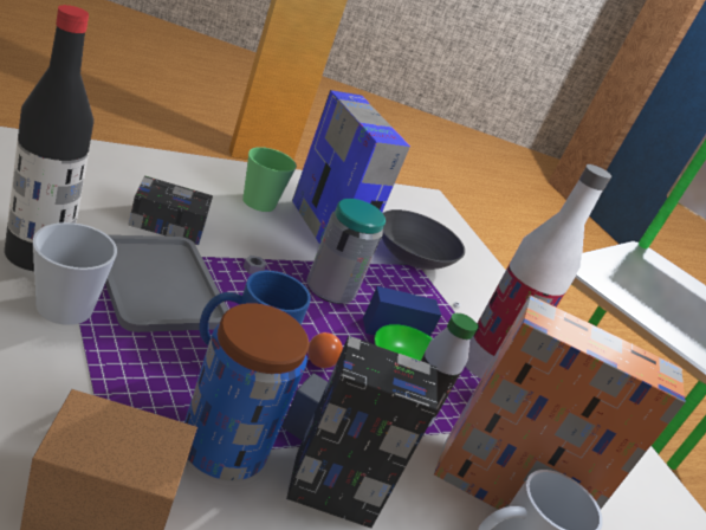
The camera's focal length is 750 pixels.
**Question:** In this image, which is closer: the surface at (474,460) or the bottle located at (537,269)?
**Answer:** Going with the surface at (474,460).

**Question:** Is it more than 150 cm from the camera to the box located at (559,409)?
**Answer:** No

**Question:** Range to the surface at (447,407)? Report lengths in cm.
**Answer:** The surface at (447,407) sits about 91.3 cm away.

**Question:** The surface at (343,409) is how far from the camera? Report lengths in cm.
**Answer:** The surface at (343,409) sits about 64.9 cm away.

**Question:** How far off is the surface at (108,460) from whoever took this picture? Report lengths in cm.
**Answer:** Looks like 56.5 cm.

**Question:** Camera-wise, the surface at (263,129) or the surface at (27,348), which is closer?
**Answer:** The nearer one is the surface at (27,348).

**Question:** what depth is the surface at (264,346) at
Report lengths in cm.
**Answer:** Roughly 64.1 cm.

